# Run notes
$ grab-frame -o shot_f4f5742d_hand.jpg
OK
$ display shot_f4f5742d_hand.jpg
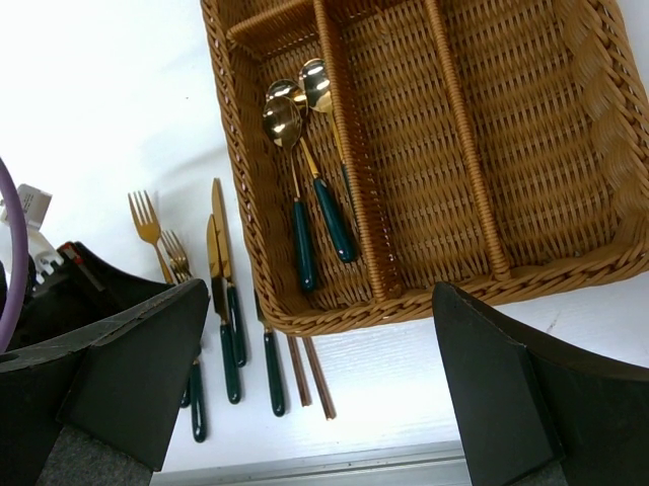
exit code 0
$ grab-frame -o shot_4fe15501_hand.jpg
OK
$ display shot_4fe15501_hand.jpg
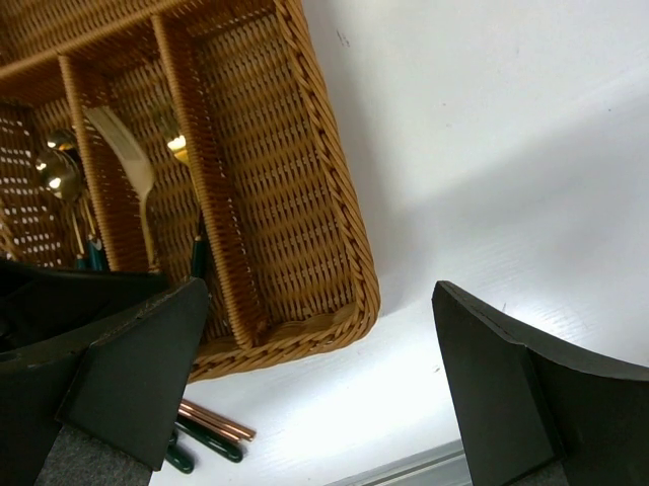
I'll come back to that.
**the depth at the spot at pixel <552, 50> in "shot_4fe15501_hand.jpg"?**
29.3 centimetres.

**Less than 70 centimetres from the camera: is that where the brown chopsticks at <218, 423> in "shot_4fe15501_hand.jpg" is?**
Yes.

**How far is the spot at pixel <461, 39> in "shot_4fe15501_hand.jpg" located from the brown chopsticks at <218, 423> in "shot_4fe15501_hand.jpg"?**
38.4 centimetres.

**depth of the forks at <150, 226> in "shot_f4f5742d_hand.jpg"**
44.8 centimetres.

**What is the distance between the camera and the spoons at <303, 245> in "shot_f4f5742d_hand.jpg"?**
36.3 centimetres.

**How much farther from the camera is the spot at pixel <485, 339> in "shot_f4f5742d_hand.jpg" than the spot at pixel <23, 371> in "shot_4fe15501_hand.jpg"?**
3.3 centimetres.

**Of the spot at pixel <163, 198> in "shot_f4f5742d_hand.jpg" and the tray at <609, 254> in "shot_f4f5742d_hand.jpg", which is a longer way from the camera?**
The spot at pixel <163, 198> in "shot_f4f5742d_hand.jpg".

